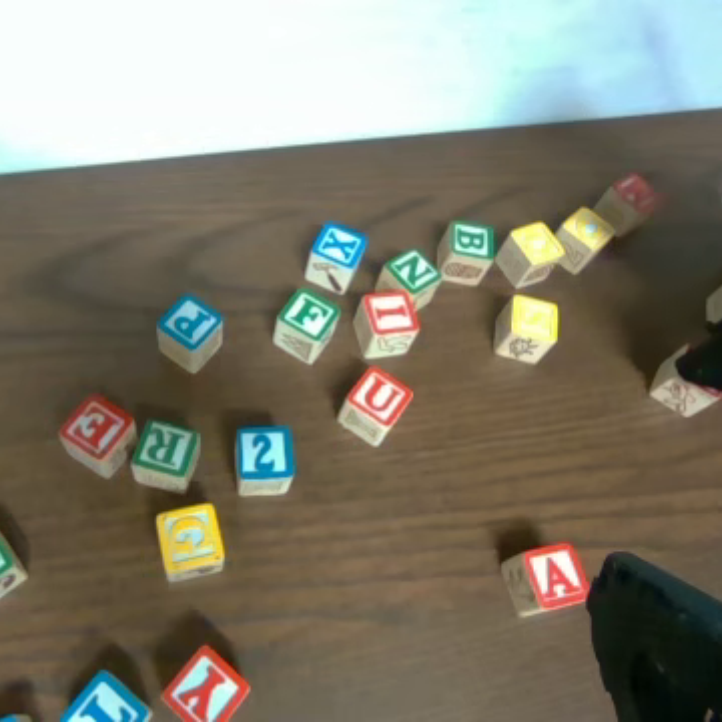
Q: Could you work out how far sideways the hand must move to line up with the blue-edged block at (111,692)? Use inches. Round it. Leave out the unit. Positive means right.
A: -3
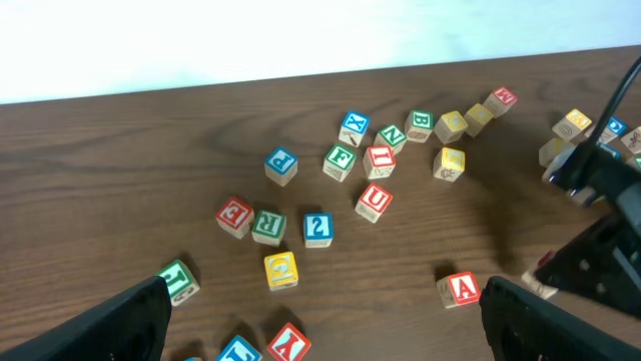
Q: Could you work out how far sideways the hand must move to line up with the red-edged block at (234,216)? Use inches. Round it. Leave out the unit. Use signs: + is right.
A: -4
